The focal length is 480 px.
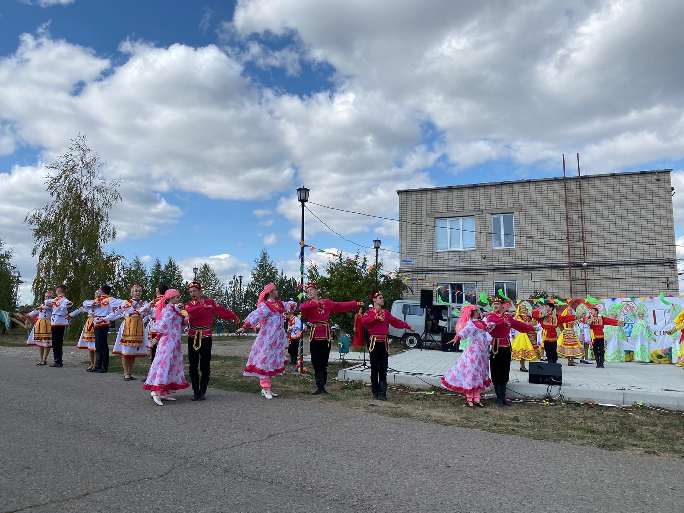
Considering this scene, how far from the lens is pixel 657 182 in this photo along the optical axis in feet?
65.8

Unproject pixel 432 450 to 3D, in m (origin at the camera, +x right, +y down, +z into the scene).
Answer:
(0.97, 2.08, 5.12)

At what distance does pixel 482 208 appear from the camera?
73.4 feet

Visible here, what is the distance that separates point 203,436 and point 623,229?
20454mm

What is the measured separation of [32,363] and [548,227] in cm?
2002

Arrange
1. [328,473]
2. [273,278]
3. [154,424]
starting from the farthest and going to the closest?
[273,278]
[154,424]
[328,473]

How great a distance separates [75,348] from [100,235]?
23.6 feet

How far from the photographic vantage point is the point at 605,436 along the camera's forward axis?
5984 millimetres

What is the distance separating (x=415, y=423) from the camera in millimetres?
6527

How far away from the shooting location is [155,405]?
7.33 meters

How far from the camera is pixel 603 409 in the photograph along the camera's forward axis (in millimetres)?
7668

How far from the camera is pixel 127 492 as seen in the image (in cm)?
371

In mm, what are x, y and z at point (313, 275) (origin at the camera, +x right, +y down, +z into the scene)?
(-1667, 1101, 28125)

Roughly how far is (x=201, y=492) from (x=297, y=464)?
3.32ft

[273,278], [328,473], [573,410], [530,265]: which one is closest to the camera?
[328,473]

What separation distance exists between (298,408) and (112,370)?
6.91 metres

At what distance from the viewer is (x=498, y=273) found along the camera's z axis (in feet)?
71.8

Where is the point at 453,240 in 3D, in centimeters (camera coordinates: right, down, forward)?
(534, -76, 2286)

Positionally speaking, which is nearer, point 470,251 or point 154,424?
point 154,424

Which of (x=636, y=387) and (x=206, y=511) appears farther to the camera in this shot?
(x=636, y=387)

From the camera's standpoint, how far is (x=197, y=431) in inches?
223

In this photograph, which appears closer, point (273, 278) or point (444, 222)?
point (444, 222)

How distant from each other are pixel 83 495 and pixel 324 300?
596cm
